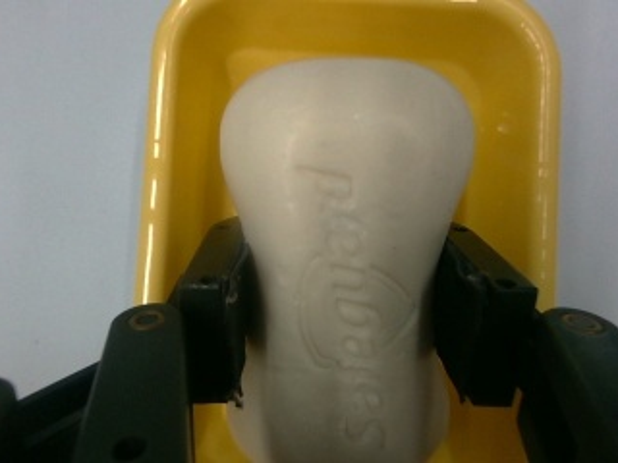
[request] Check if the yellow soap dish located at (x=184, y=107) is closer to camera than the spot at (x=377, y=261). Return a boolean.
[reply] False
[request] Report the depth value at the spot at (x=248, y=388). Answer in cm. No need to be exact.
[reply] Depth: 8 centimeters.
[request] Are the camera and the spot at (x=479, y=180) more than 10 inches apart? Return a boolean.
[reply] False
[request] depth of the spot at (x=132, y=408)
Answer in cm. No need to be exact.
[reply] The depth is 5 centimeters.
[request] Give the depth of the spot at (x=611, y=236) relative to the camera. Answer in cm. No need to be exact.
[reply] 13 centimeters or so.
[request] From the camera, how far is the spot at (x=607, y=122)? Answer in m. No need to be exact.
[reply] Looks like 0.14 meters.
